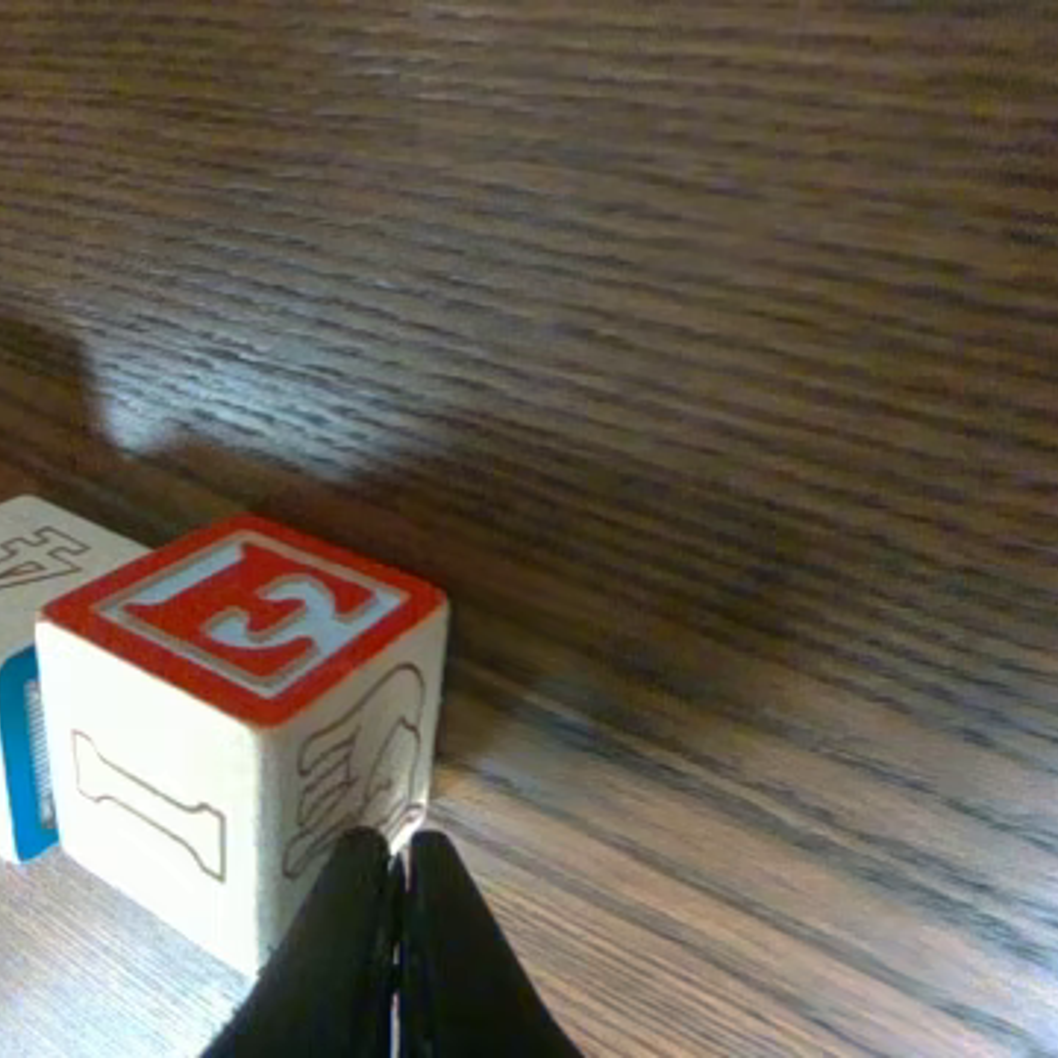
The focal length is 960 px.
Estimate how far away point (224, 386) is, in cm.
11.0
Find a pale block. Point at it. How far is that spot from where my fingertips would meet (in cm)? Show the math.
Where the fingertips would meet: at (389, 875), depth ≈ 9.5 cm
Pale block: at (239, 656), depth ≈ 8.9 cm
Forward = object depth - fingertip depth = 8.9 - 9.5 = -0.6 cm
Right of the fingertips ≈ -1.4 cm
Down from the fingertips ≈ -2.3 cm
Distance = √(forward² + right² + down²) = √((-0.6)² + (-1.4)² + (-2.3)²) = 2.8 cm
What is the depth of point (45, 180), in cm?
11.6
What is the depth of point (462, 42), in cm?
8.2
